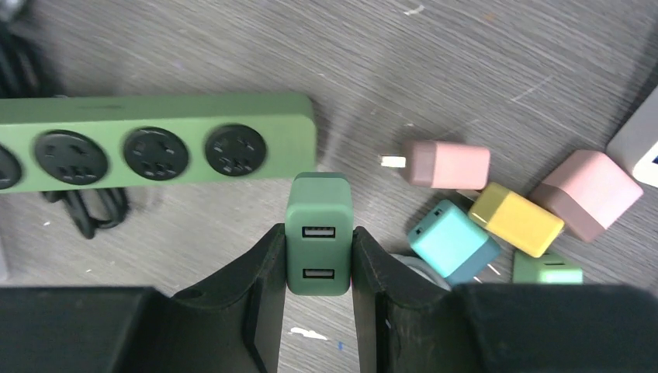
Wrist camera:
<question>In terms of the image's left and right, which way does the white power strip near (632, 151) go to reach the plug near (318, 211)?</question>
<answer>left</answer>
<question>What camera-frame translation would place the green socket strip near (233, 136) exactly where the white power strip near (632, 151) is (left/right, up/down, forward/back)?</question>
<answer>right 23.4 cm / down 0.5 cm / forward 2.1 cm</answer>
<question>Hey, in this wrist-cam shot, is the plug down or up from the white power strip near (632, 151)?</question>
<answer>down</answer>
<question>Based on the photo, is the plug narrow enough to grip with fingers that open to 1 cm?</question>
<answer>no</answer>
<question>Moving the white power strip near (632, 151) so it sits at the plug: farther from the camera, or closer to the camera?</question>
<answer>closer</answer>
